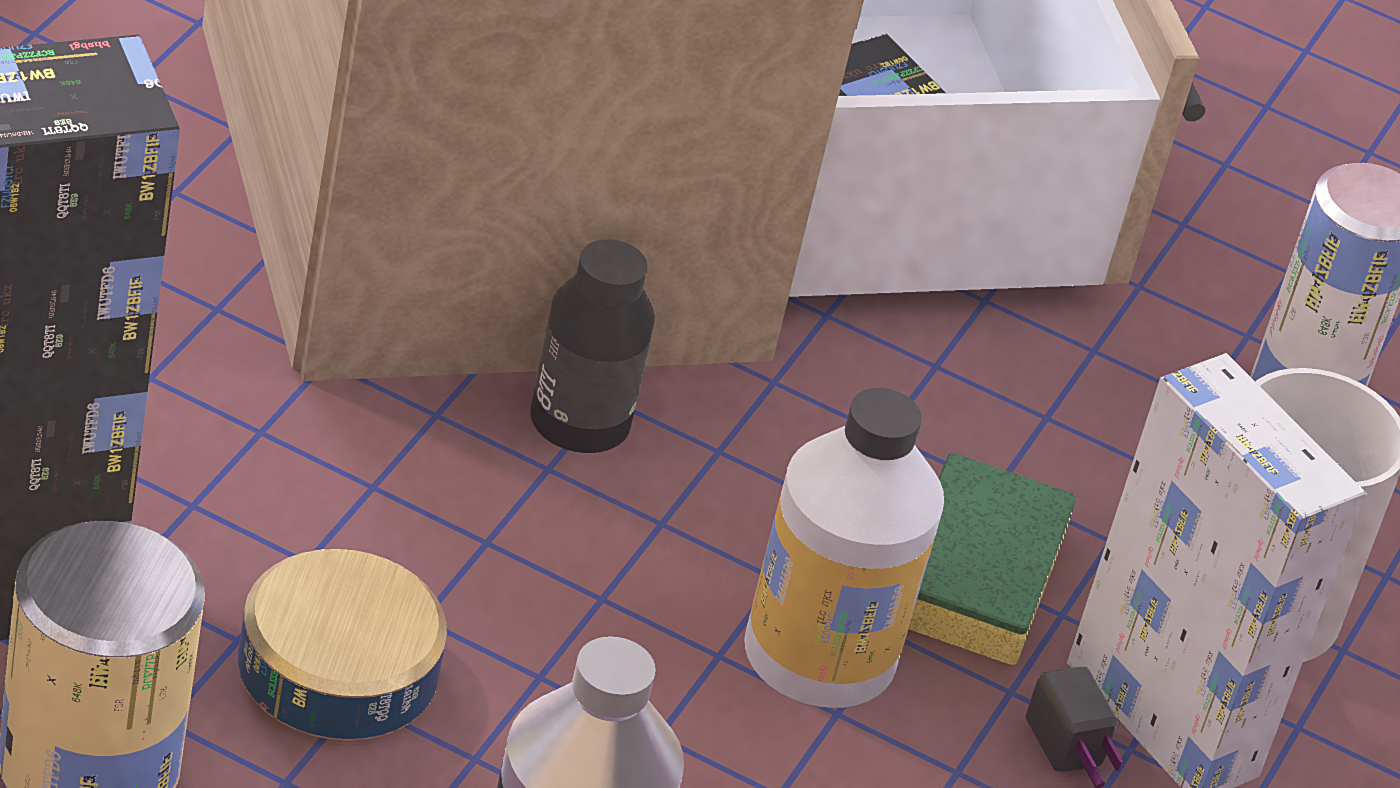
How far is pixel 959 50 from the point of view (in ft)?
7.456

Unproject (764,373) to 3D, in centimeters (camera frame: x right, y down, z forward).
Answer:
(3.0, -0.9, 209.8)

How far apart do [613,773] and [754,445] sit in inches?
14.38

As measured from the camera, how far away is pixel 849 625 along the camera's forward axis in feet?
6.277

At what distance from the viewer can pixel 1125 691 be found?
1961 millimetres

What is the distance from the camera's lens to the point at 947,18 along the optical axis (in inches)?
90.17

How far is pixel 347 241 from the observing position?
1.988m

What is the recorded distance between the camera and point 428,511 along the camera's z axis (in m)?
1.993

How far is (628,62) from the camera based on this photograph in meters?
1.955

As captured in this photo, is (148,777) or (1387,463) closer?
(148,777)

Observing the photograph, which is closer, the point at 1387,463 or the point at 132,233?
the point at 132,233

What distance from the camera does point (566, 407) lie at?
2022mm

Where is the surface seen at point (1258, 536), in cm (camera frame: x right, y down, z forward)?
(22.8, 5.8, 185.3)

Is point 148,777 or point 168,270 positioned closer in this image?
point 148,777

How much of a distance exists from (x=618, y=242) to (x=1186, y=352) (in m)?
0.315

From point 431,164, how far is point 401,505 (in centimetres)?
15.1

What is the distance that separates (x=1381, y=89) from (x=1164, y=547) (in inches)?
20.16
